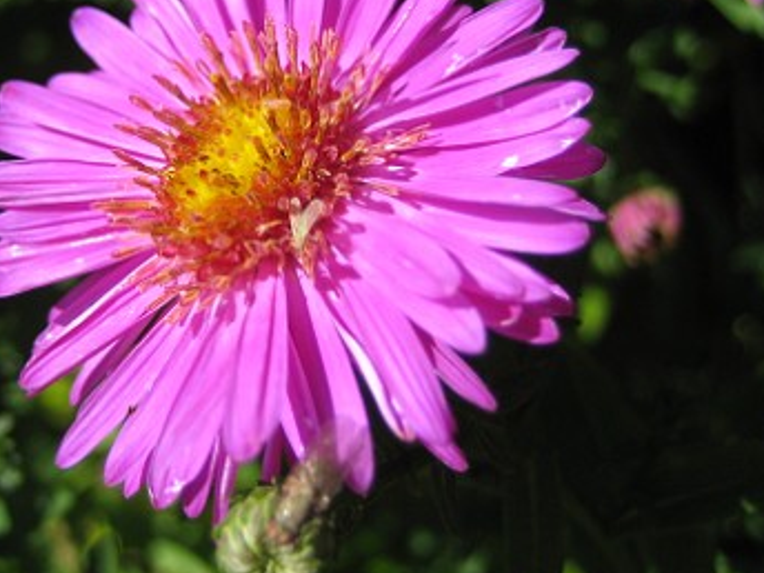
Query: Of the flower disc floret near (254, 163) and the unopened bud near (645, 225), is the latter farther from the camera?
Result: Yep
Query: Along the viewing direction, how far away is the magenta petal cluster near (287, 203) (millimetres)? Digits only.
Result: 106
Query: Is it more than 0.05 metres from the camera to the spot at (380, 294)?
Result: Yep
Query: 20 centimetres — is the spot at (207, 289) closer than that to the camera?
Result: Yep
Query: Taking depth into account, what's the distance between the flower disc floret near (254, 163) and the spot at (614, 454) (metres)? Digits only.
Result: 0.026
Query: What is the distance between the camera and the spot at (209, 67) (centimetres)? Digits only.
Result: 11.1
